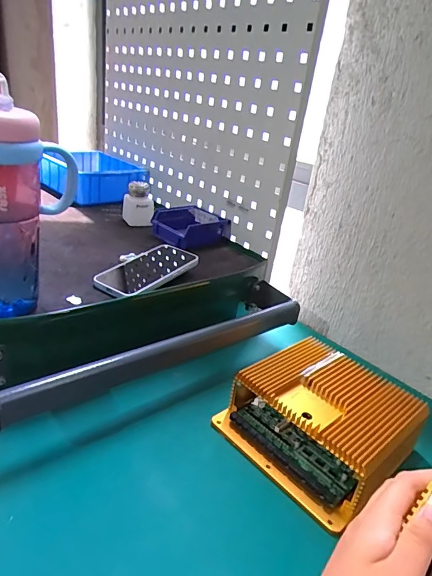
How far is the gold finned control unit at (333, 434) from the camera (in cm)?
49.7
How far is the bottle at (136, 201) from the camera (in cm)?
80.5
